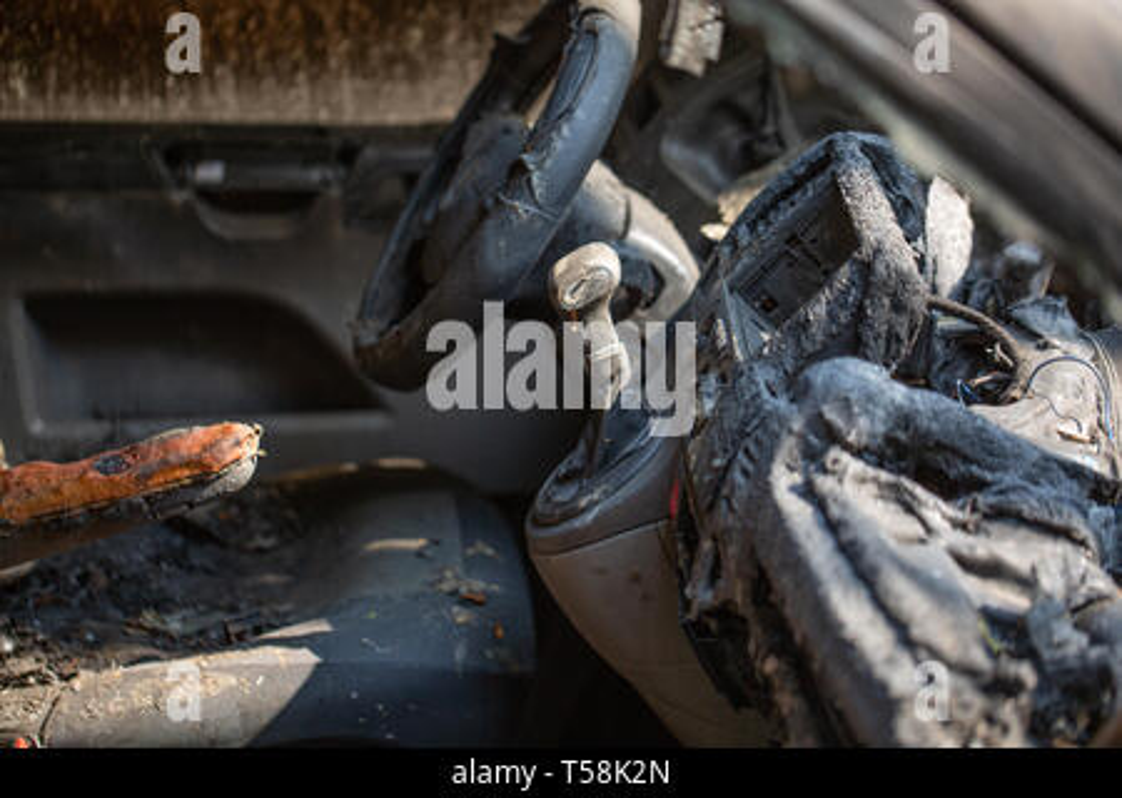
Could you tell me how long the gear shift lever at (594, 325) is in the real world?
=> around 0.19 m
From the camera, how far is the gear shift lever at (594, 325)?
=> around 1.38 m
